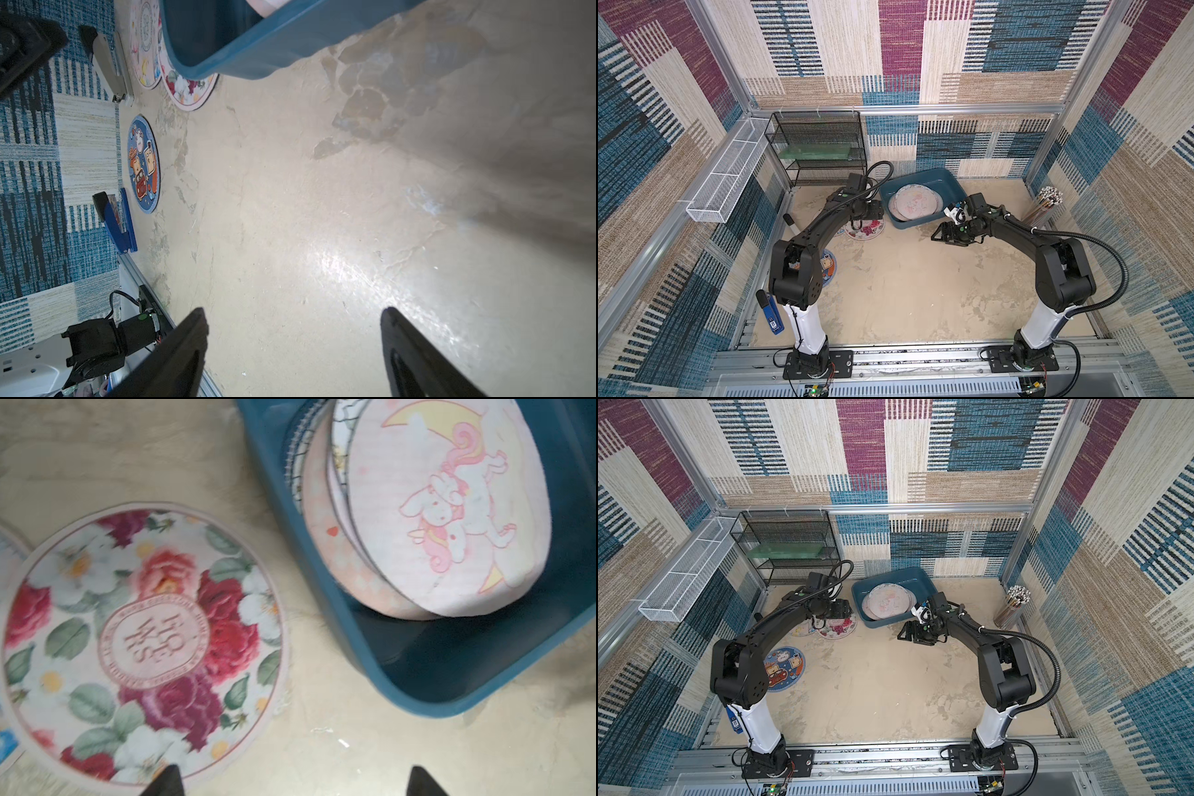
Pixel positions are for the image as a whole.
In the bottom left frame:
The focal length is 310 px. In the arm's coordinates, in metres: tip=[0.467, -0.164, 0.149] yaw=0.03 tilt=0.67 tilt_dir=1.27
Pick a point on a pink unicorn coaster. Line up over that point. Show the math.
Pink unicorn coaster: pixel (446, 497)
Where the gripper would land: (265, 716)
Error right in the picture ~ 0.120 m
Error up in the picture ~ 0.142 m
Picture right, in the arm's axes = (cos(yaw), sin(yaw)) = (cos(0.03), sin(0.03)) = (1.000, 0.030)
Picture up, in the arm's axes = (-sin(yaw), cos(yaw)) = (-0.030, 1.000)
Move = error right * picture right + error up * picture up = 0.120 * (1.000, 0.030) + 0.142 * (-0.030, 1.000) = (0.116, 0.146) m
Target = tip + move = (0.467, -0.164) + (0.116, 0.146) = (0.583, -0.018) m
Distance to move = sqrt(0.116**2 + 0.146**2) = 0.186 m
Lined up before the move (within 0.02 m)? 0.186 >= 0.02, so no
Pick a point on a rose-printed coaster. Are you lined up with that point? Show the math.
Rose-printed coaster: pixel (142, 645)
Where the gripper would land: (265, 716)
Error right in the picture ~ -0.080 m
Error up in the picture ~ 0.044 m
Picture right, in the arm's axes = (cos(yaw), sin(yaw)) = (cos(0.03), sin(0.03)) = (1.000, 0.030)
Picture up, in the arm's axes = (-sin(yaw), cos(yaw)) = (-0.030, 1.000)
Move = error right * picture right + error up * picture up = -0.080 * (1.000, 0.030) + 0.044 * (-0.030, 1.000) = (-0.081, 0.042) m
Target = tip + move = (0.467, -0.164) + (-0.081, 0.042) = (0.386, -0.122) m
Distance to move = sqrt((-0.081)**2 + 0.042**2) = 0.091 m
Lined up (within 0.02 m)? 0.091 >= 0.02, so no
